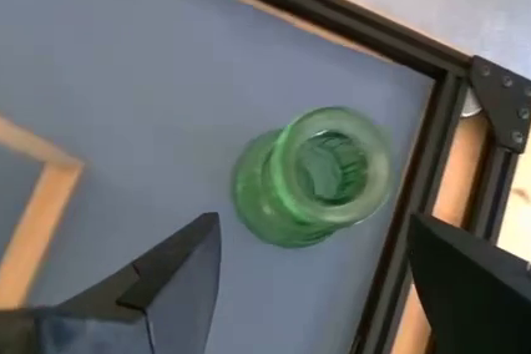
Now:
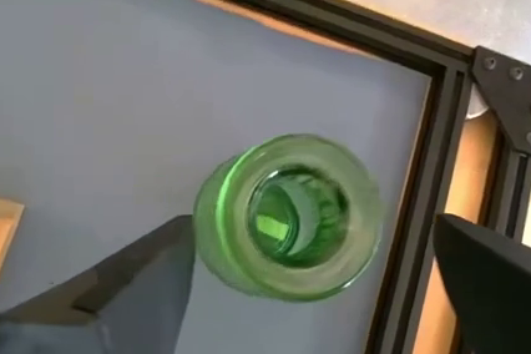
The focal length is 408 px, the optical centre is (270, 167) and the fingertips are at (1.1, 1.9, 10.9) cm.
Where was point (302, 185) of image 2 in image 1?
[336, 146]
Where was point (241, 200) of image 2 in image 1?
[292, 151]
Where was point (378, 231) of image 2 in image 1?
[392, 181]
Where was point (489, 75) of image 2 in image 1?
[483, 81]
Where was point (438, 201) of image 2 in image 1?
[433, 182]
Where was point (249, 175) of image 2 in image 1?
[299, 133]
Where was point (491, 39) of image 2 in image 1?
[489, 51]
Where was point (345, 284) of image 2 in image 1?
[361, 220]
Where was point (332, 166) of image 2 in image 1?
[361, 133]
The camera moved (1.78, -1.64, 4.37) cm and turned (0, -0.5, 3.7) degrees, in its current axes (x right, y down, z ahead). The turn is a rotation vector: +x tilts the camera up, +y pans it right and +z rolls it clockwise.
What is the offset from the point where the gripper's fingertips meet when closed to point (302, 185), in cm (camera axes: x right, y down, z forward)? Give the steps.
Same point in image 1: (336, 146)
Lens distortion: small
With the camera's turn undone = (336, 146) rotated by (0, 0.5, -3.7) degrees = (338, 142)
Shift in y = 142 - 185 = -43 px
Pixels from centre = 142 - 167 = -25 px
Depth = (focal length * move down - pixels from centre * move ahead) / shift = (408 * (-1.64) - (-25) * 4.37) / (-43) = (-669.12 - (-109.25)) / (-43) = -559.87 / (-43) = 13.0 cm
Right of the camera = (x - centre x) * depth / focal length = (302 - 270) * 13.0 / 408 = 1.0 cm
Down from the camera = (y - centre y) * depth / focal length = (185 - 167) * 13.0 / 408 = 0.6 cm
From the fingertips = (right, down, depth) - fingertips = (1.0, 0.6, 13.0) - (1.1, 1.9, 10.9) = (-0.1, -1.3, 2.1) cm
Would closing now pinch that exact spot? no
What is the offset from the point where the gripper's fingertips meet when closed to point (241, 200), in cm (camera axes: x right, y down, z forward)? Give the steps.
Same point in image 1: (292, 151)
Lens distortion: small
With the camera's turn undone = (292, 151) rotated by (0, 0.5, -3.7) degrees = (294, 149)
Shift in x = 294 - 241 = 53 px
Pixels from centre = 294 - 270 = 24 px
Depth = (focal length * move right - pixels from centre * move ahead) / shift = (408 * 1.78 - 24 * 4.37) / 53 = (726.24 - 104.88) / 53 = 621.36 / 53 = 11.7 cm
Right of the camera = (x - centre x) * depth / focal length = (241 - 270) * 11.7 / 408 = -0.8 cm
Down from the camera = (y - centre y) * depth / focal length = (200 - 167) * 11.7 / 408 = 0.9 cm
From the fingertips = (right, down, depth) - fingertips = (-0.8, 0.9, 11.7) - (1.1, 1.9, 10.9) = (-1.9, -1.0, 0.8) cm
Would closing now pinch that exact spot? maybe
